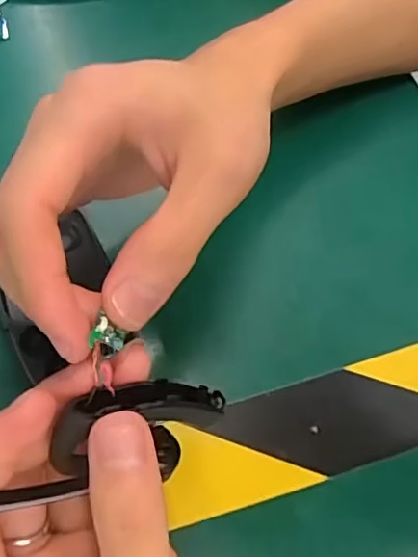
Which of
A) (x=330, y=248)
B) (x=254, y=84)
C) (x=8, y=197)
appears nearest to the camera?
(x=8, y=197)

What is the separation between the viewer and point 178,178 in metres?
0.170

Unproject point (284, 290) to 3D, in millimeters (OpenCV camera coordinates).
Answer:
(35, 4, 278)

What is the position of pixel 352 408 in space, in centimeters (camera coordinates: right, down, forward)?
(6.1, 5.5, 26.3)

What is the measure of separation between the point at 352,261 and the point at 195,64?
136mm

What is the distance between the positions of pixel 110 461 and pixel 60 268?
2.11 inches

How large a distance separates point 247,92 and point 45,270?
0.102 meters

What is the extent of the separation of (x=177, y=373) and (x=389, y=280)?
0.115 meters

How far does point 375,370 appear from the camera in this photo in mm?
265

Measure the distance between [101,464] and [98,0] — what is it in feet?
1.027

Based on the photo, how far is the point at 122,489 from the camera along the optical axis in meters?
0.151

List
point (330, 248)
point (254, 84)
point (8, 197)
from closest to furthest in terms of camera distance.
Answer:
1. point (8, 197)
2. point (254, 84)
3. point (330, 248)

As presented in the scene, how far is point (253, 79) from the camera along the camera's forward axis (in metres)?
0.207

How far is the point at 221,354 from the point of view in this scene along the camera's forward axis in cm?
26.0

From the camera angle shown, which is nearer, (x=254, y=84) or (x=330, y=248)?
(x=254, y=84)

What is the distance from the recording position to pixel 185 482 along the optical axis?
235 millimetres

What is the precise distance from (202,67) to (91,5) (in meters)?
0.205

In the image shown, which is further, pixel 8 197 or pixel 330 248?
pixel 330 248

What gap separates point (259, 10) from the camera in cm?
39.2

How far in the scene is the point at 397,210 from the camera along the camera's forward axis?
0.965ft

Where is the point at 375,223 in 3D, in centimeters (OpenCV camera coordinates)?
(8.1, -3.0, 29.1)

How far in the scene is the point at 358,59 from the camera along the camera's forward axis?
0.284 metres
